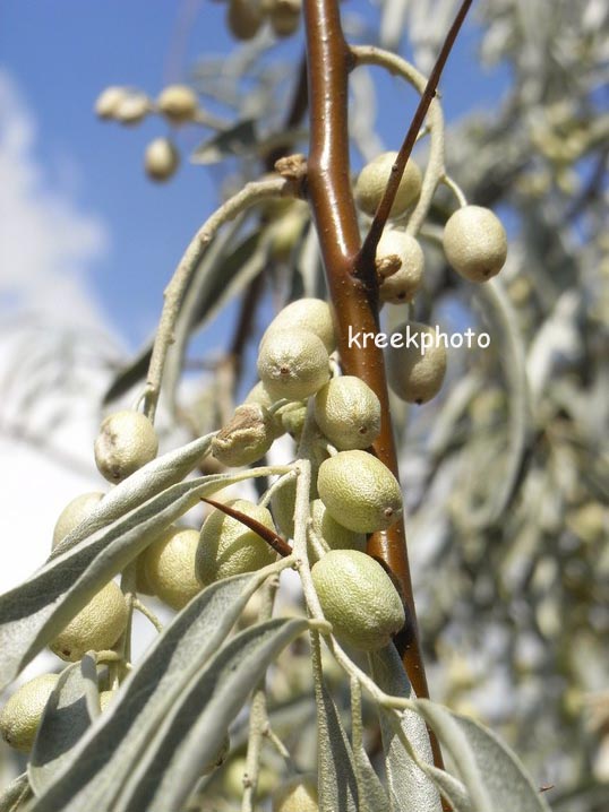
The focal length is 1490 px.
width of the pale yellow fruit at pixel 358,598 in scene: 0.9 cm.
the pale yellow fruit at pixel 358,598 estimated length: 1.3 cm.
